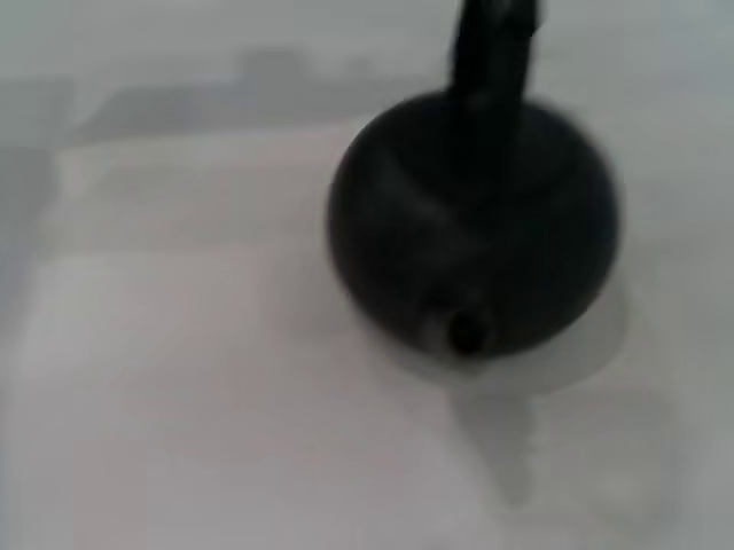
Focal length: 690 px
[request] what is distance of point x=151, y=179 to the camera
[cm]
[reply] The camera is 40.1 cm from point x=151, y=179.
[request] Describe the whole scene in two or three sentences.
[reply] A dark, rounded teapot with a short spout and an upright handle is seen against a plain pale surface. Soft grey shadows fall across the surface around it. The picture is blurry and nothing else stands out clearly.
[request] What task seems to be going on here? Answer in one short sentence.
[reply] It may be handling a dark teapot, but the exact task isn't clear.
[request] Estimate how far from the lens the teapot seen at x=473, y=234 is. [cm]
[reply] Around 25.9 cm.
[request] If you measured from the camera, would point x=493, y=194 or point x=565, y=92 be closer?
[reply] Point x=493, y=194 sits closer.
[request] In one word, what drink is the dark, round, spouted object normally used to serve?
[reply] Tea
